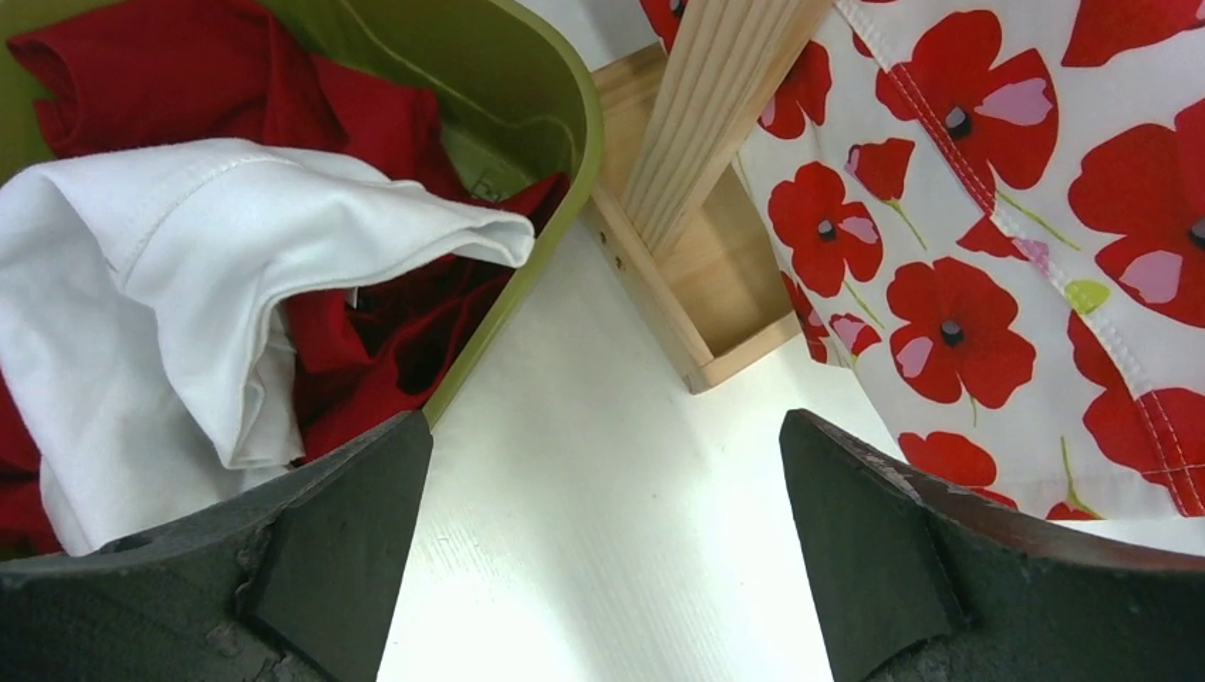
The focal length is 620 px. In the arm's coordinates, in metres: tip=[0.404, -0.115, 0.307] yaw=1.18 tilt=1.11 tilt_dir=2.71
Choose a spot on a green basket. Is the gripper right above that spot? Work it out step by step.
Green basket: at (479, 50)
Where the gripper would land: (568, 464)
Gap right in the image ≈ -0.057 m
Gap up in the image ≈ 0.228 m
Image right, in the arm's axes = (cos(yaw), sin(yaw)) = (cos(1.18), sin(1.18)) = (0.381, 0.925)
Image up, in the arm's axes = (-sin(yaw), cos(yaw)) = (-0.925, 0.381)
Move = gap right · image right + gap up · image up = -0.057 · (0.381, 0.925) + 0.228 · (-0.925, 0.381) = (-0.233, 0.034) m
New position = tip + move = (0.404, -0.115) + (-0.233, 0.034) = (0.171, -0.081) m
Distance to move = √((-0.233)² + 0.034²) = 0.235 m
Lined up (within 0.02 m)? 0.235 ≥ 0.02, so no
